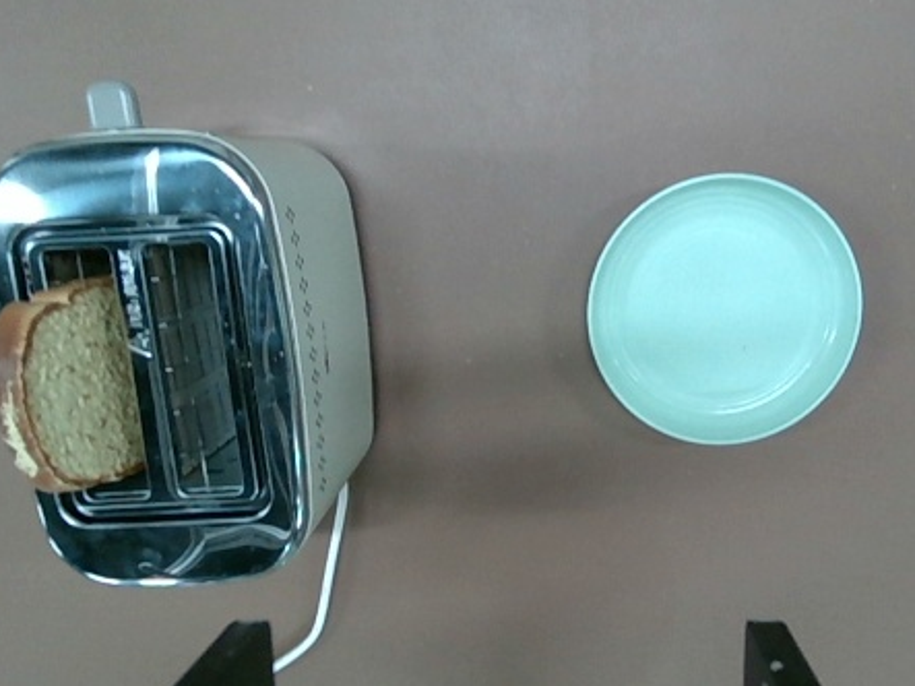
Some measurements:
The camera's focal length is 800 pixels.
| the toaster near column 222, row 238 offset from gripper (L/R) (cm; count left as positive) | 16.5 |
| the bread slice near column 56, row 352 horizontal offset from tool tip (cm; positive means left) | 24.1 |
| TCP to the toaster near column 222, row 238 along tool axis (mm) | 254 |
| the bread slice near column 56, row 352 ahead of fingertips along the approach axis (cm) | 23.4 |
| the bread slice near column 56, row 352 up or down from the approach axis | up |
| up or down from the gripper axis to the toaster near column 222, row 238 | up |
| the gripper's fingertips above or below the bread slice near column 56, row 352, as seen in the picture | below |
